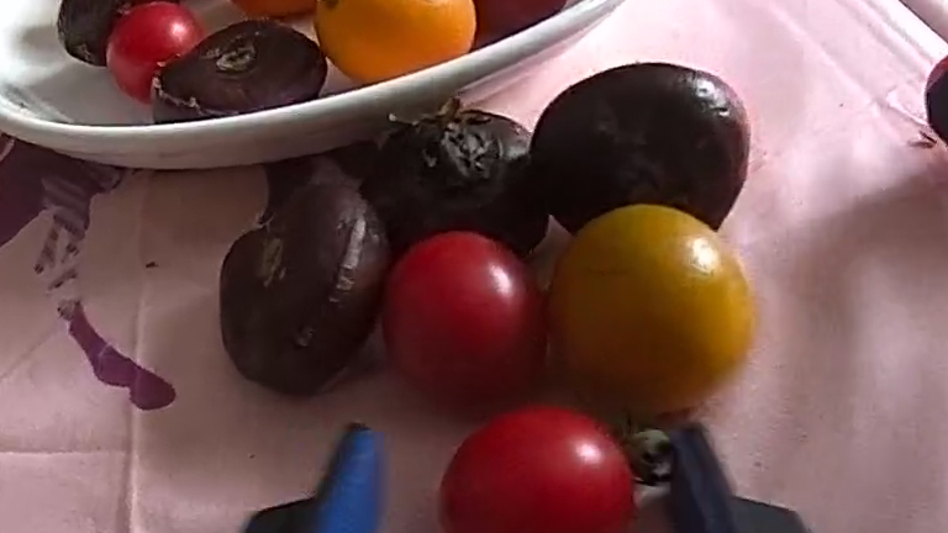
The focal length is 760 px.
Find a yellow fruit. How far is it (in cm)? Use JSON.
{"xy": [652, 310], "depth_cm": 12.3}
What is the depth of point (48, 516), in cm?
13.0
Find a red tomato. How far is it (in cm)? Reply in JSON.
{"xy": [535, 489], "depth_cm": 11.1}
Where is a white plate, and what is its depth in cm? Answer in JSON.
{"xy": [14, 70], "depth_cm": 20.5}
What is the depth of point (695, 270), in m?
0.125
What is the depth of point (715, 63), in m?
0.217
